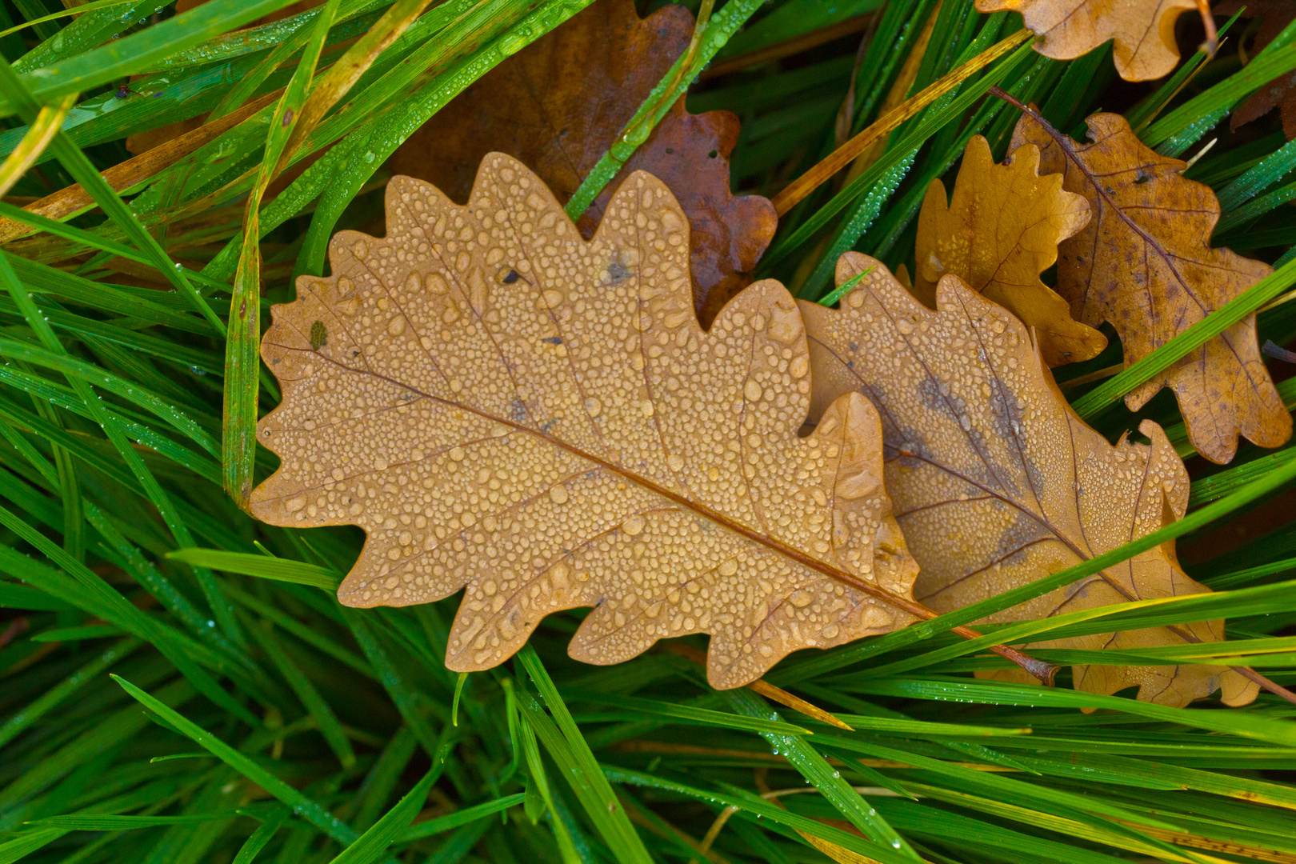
How far is the green grass blade at (245, 766) away from the blade of grass with dew at (902, 148)? I need it in millimetres. A rough figure will do. -> 120 mm
